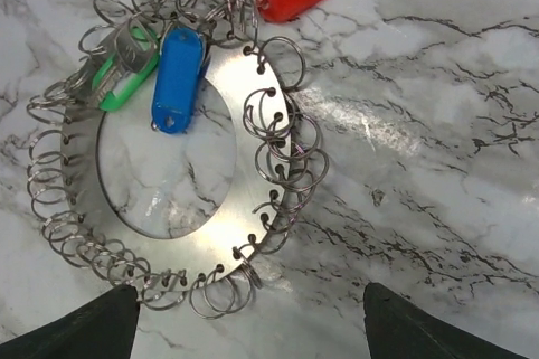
The estimated length of the blue key is 1.9 inches.
